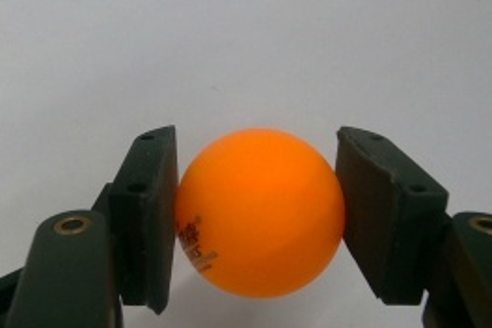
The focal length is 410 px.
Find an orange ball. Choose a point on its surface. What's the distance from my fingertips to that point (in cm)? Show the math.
Where the fingertips would meet: at (248, 178), depth ≈ 10.8 cm
Orange ball: at (259, 196), depth ≈ 8.6 cm
Ahead = object depth - fingertip depth = 8.6 - 10.8 = -2.2 cm
Right of the fingertips ≈ 0.2 cm
Down from the fingertips ≈ 0.5 cm
Total distance = sqrt(ahead^2 + right^2 + down^2) = sqrt((-2.2)^2 + 0.2^2 + 0.5^2) = 2.3 cm
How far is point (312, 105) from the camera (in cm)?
18.3
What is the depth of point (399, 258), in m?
0.085
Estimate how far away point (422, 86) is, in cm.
19.7
